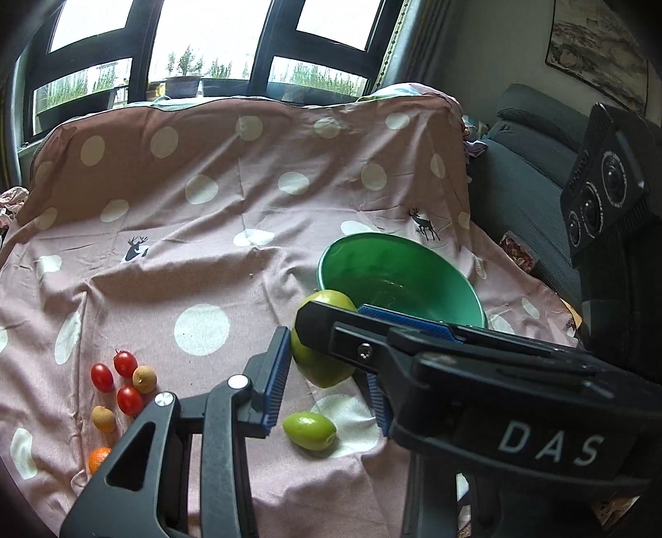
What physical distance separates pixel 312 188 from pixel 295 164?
0.251ft

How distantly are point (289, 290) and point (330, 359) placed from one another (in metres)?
0.194

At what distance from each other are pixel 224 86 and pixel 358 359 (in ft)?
4.307

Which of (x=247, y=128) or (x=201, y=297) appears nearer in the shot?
(x=201, y=297)

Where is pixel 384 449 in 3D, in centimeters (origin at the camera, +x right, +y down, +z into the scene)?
(4.3, 14.7, 16.9)

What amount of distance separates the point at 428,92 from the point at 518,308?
24.45 inches

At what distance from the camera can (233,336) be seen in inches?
10.09

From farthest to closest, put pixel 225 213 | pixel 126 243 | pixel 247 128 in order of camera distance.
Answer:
pixel 247 128, pixel 225 213, pixel 126 243

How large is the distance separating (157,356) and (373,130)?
2.176 ft

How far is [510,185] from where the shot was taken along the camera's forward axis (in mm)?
623

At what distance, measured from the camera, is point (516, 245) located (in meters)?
0.540

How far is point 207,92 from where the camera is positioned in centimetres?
88.1

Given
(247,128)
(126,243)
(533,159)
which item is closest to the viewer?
(126,243)

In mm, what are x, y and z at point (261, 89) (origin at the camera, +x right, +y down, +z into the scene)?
(-326, -841, 921)

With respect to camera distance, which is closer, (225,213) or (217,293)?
(217,293)

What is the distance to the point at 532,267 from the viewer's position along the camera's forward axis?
513 millimetres

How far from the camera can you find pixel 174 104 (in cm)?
42.1

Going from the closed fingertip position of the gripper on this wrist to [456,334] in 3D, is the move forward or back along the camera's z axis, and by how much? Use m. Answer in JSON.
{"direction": "back", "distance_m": 0.019}

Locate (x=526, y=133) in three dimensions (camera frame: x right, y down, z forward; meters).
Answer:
(0.748, -0.529, 0.649)

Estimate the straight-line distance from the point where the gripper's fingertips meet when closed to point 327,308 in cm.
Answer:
4.4

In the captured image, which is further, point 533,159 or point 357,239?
point 533,159

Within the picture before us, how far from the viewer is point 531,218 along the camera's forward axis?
1.846ft

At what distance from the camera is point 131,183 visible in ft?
1.244

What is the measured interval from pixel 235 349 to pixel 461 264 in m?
0.475

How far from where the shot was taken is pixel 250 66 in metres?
0.866

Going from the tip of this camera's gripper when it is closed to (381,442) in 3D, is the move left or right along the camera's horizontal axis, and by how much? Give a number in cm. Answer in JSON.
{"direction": "right", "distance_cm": 4.1}

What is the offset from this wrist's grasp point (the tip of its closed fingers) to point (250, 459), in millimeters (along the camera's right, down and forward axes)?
(-70, 126, 34)
